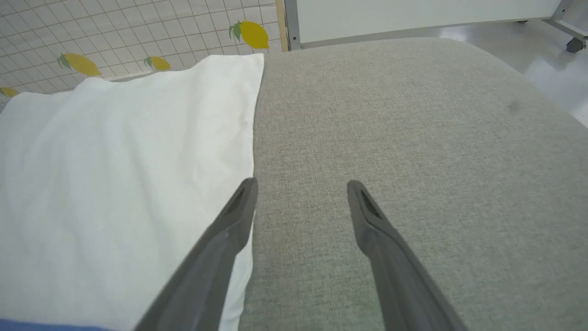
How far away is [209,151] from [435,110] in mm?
198

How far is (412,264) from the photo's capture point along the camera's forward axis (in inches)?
2.47

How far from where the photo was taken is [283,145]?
17.6 centimetres

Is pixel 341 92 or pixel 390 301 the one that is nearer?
pixel 390 301

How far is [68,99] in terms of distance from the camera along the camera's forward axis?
0.258m

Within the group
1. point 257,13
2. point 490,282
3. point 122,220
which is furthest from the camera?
point 257,13

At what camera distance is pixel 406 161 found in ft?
0.542

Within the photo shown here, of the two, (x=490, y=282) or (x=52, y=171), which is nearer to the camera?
(x=490, y=282)

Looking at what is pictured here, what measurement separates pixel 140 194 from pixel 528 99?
0.360 meters

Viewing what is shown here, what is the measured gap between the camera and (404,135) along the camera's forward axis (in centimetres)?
18.1

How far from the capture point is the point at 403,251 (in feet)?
0.220

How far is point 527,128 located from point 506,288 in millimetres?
151

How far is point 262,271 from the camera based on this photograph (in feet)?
0.397

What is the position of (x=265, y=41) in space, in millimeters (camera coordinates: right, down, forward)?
(-94, -403, 727)

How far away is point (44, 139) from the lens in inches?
8.33

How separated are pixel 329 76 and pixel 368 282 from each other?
0.201 metres

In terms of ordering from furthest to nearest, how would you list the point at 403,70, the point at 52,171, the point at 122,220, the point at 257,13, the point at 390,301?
the point at 257,13, the point at 403,70, the point at 52,171, the point at 122,220, the point at 390,301

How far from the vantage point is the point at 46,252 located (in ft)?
0.452

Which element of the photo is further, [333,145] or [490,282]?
[333,145]

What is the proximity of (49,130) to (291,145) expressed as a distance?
25.4 cm

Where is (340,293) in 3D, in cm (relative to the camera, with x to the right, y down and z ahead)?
(2.3, 6.4, 11.2)

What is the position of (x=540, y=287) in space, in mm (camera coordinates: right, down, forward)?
(135, 67, 116)

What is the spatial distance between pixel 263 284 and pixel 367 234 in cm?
6.8
